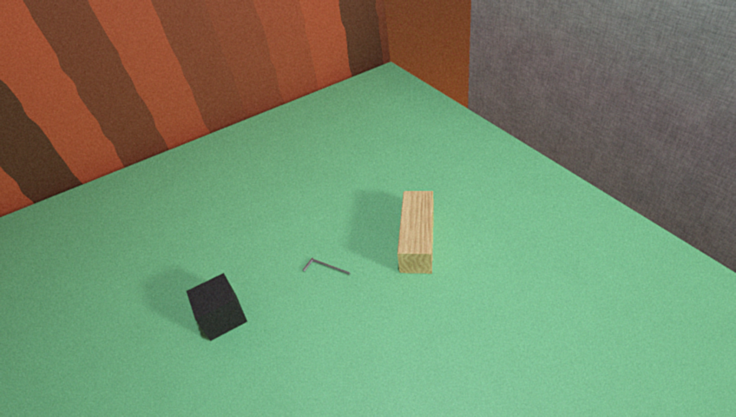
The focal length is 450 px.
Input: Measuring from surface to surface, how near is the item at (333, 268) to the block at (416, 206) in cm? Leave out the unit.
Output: 7
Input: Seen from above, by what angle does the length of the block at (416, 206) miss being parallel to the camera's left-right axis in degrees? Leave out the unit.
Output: 83
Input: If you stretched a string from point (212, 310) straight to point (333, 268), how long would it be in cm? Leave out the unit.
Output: 16
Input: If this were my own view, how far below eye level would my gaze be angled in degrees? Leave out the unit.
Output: 43
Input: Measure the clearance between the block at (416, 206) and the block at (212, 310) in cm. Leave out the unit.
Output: 20
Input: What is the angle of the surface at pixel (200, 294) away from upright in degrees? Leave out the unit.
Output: 90
